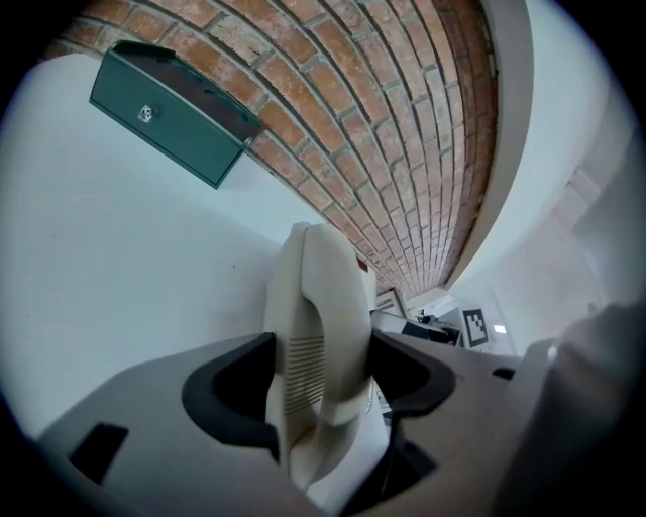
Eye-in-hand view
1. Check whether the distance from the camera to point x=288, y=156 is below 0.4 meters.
Yes.
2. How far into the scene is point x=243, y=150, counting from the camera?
0.146 meters.
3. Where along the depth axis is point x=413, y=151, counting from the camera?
0.335 meters.
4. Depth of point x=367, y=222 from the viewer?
0.546 meters.
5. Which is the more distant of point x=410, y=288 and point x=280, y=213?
Point x=410, y=288.
